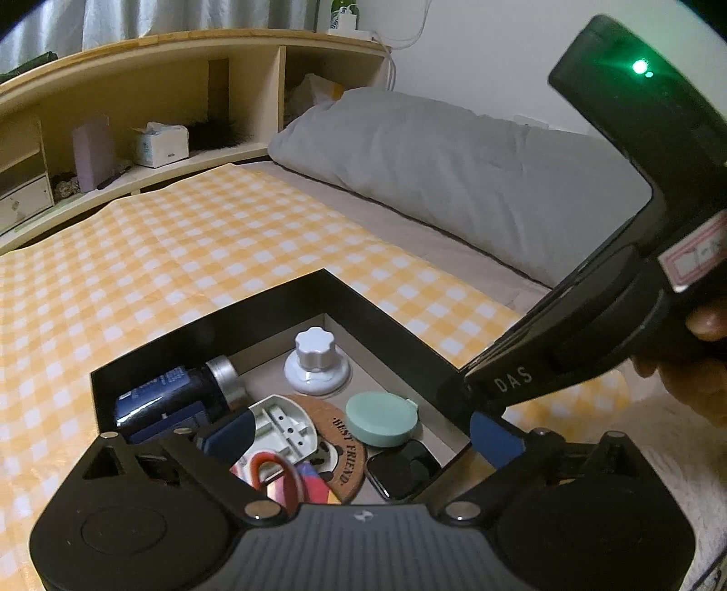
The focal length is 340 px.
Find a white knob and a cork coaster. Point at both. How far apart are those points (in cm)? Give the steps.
White knob: pixel (316, 353), depth: about 23.8 cm
Cork coaster: pixel (344, 478), depth: about 19.4 cm
Gap across the image: about 7.7 cm
Depth gap = 23.8 - 19.4 = 4.4 cm
Total distance = sqrt(gap across the image^2 + depth gap^2) = sqrt(7.7^2 + 4.4^2) = 8.9 cm
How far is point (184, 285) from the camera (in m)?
0.327
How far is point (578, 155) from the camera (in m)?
0.423
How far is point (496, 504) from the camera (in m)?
0.061
